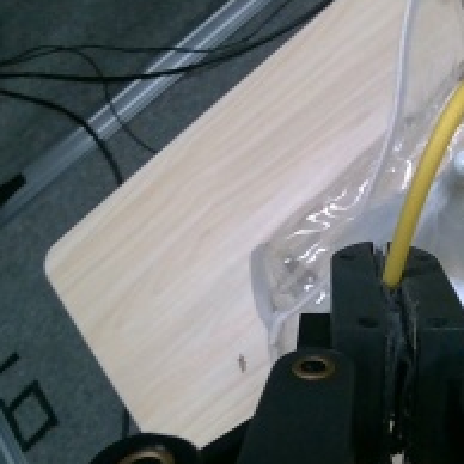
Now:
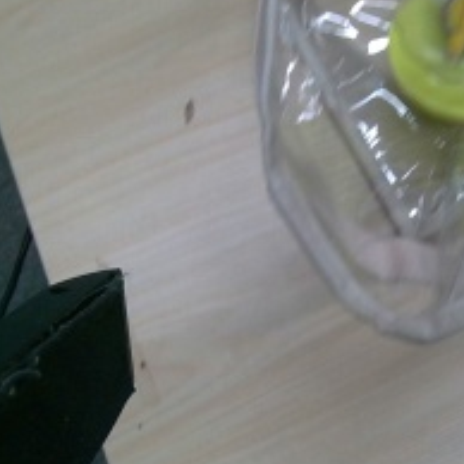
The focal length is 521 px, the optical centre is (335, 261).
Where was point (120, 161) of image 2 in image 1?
[208, 410]
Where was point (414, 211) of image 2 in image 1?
hidden
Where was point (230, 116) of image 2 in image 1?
[270, 359]
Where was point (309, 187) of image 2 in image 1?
hidden
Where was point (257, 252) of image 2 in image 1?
hidden
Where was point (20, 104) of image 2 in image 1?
[132, 384]
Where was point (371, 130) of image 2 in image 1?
hidden
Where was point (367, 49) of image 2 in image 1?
hidden
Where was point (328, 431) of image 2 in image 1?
out of view
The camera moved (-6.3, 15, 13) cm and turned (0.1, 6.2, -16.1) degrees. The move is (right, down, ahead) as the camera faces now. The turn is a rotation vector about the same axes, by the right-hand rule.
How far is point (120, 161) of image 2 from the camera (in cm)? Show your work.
Match in image 1: (208, 410)
Lens distortion: small
Without the rotation = (208, 410) rotated by (-0.1, -6.2, 16.1) degrees = (109, 366)
Shift in y = 366 - 161 = 205 px
Pixels from centre = 366 - 261 = 105 px
Depth = (focal length × move down - pixels from centre × move ahead) / shift = (521 × 15 - 105 × 13) / 205 = (7815 - 1365) / 205 = 6450 / 205 = 31.5 cm
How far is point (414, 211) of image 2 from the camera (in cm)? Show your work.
Match in image 1: hidden, so can't triangulate
Estimated depth ≈ 29.4 cm
